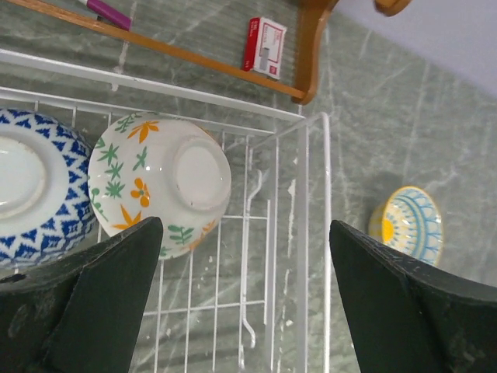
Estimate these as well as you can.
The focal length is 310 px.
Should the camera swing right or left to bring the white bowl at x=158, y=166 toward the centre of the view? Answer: left
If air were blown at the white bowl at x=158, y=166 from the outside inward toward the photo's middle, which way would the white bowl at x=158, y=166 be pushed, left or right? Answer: right
